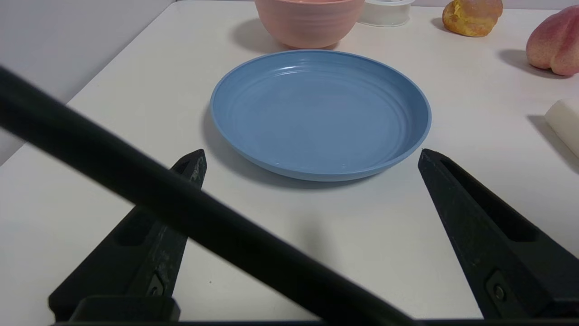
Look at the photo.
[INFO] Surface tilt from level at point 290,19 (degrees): 71
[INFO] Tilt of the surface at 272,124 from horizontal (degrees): 2
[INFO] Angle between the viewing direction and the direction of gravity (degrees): 45
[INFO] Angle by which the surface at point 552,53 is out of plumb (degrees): 14
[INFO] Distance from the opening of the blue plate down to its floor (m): 0.021
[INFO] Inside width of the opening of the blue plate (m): 0.192
